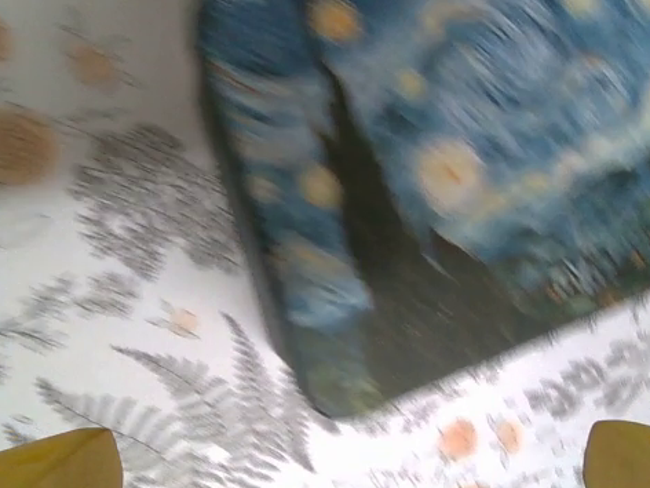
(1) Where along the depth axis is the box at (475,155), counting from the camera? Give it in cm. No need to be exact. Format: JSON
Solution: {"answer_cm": 16}
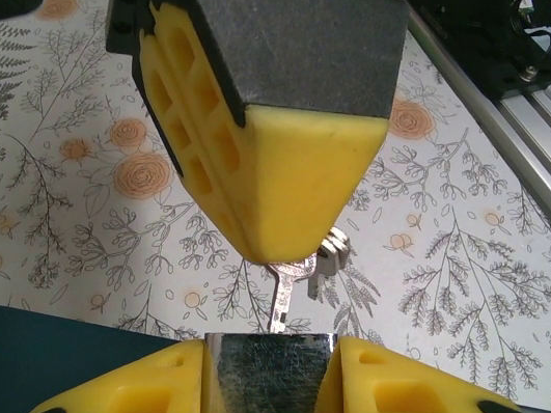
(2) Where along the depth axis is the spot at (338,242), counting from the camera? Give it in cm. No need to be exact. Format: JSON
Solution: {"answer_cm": 11}
